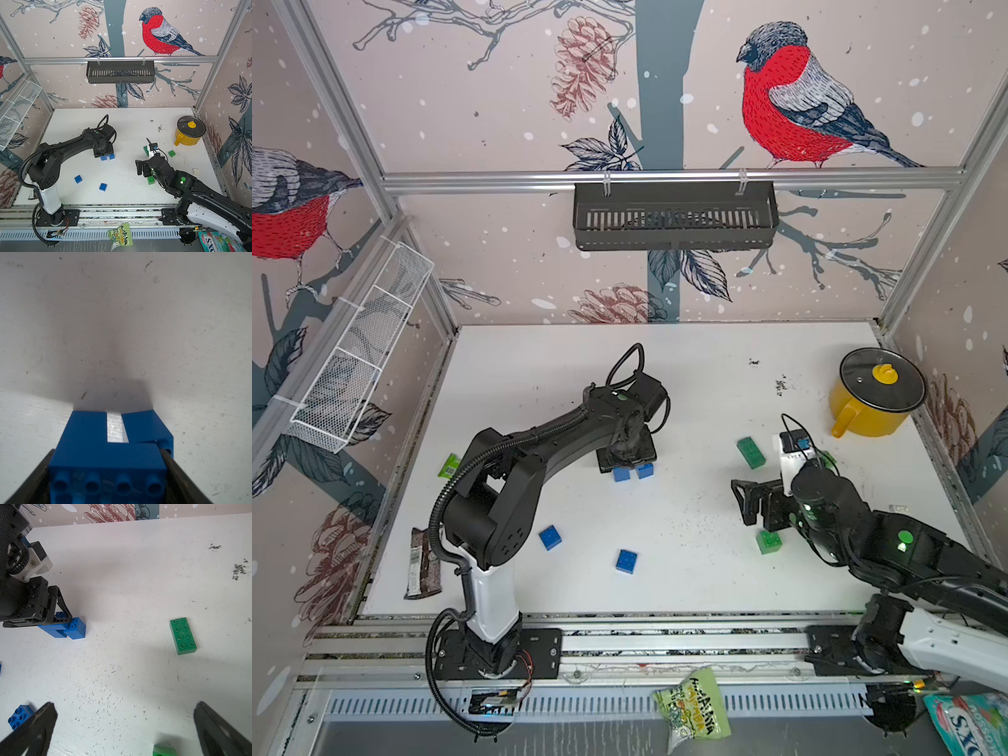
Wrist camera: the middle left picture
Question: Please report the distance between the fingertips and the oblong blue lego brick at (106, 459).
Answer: Looks like 0.7 inches.

